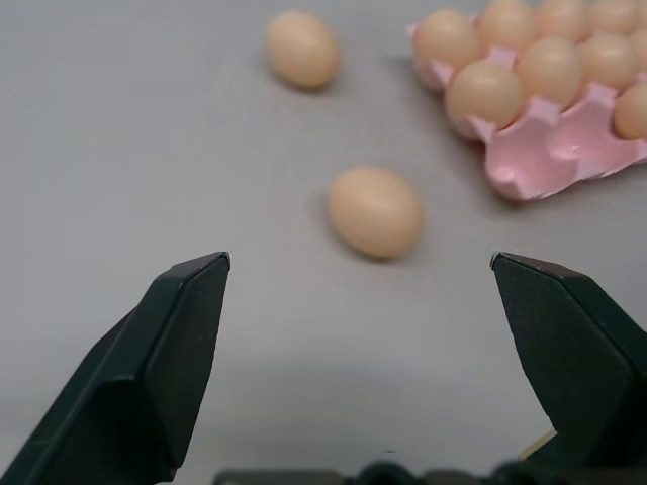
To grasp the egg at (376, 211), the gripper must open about 1.7 in.
